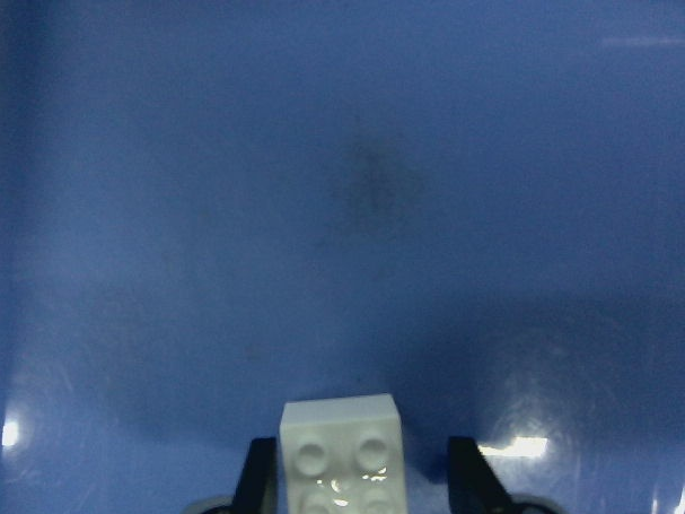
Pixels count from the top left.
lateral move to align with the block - 0.8 cm left.
